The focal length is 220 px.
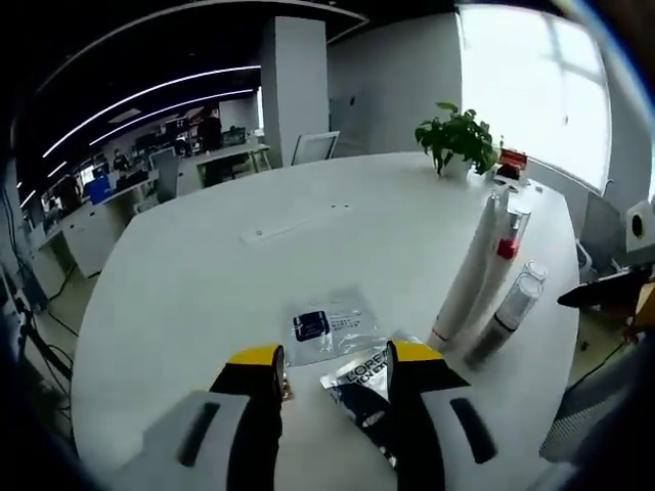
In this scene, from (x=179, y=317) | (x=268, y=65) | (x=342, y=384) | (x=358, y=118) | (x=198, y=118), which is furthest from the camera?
(x=198, y=118)

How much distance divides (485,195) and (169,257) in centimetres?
100.2

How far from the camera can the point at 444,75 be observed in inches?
64.51

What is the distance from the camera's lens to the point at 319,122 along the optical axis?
2628 mm

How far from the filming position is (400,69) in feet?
6.575

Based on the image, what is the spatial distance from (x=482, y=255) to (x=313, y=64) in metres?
3.126

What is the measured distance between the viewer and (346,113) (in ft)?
9.982

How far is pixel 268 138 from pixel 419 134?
2.469 metres

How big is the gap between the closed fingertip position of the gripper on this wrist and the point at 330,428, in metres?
0.122

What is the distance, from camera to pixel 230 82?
12.419 ft

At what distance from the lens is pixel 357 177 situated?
2.575 feet

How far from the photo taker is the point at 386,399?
16.5cm

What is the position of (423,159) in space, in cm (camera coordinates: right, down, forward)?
(56.0, -52.9, 117.8)

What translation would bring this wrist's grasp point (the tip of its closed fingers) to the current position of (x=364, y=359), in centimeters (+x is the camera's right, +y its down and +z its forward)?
(3.8, 7.4, 8.6)

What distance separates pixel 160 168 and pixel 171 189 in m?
0.438

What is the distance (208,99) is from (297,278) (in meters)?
5.693

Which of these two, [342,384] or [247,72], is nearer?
[342,384]

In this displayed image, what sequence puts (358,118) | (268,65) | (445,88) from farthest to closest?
(358,118) > (268,65) > (445,88)

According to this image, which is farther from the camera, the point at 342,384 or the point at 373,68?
the point at 373,68

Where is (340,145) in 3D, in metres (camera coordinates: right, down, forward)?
(0.138, -1.706, 3.456)

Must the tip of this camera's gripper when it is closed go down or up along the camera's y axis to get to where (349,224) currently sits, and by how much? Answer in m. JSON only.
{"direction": "up", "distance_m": 0.095}

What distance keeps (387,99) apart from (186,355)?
317.6 centimetres

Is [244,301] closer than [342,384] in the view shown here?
No

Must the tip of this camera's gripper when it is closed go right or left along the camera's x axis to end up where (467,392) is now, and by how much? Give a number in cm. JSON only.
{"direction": "right", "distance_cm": 5.0}

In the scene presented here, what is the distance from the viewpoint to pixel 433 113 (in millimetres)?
2003

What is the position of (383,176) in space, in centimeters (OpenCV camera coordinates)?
(20.0, -26.8, 80.3)

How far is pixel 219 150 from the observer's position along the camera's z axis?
2.441m
